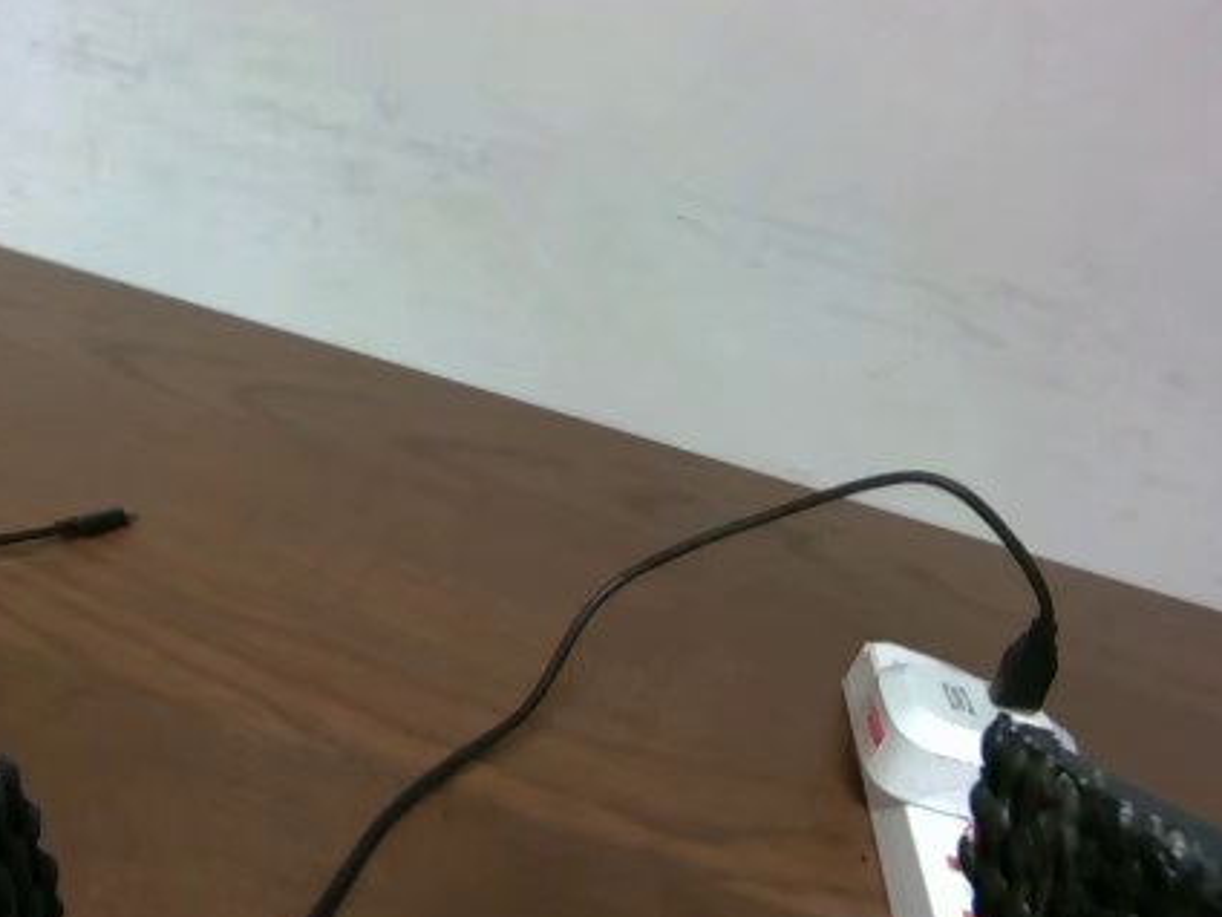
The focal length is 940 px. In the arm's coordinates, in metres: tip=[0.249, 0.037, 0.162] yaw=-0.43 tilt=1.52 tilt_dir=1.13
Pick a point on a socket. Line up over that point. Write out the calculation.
Socket: pixel (926, 855)
Where the gripper would land: below the picture
Error right in the picture ≈ 0.180 m
Error up in the picture ≈ 0.154 m
Picture right, in the arm's axes = (cos(yaw), sin(yaw)) = (cos(-0.43), sin(-0.43)) = (0.909, -0.417)
Picture up, in the arm's axes = (-sin(yaw), cos(yaw)) = (0.417, 0.909)
Move = error right × picture right + error up × picture up = 0.180 × (0.909, -0.417) + 0.154 × (0.417, 0.909) = (0.228, 0.065) m
Target = tip + move = (0.249, 0.037) + (0.228, 0.065) = (0.477, 0.102) m
Length of the move = √(0.228² + 0.065²) = 0.237 m
Lined up already (within 0.02 m)? 0.237 ≥ 0.02, so no
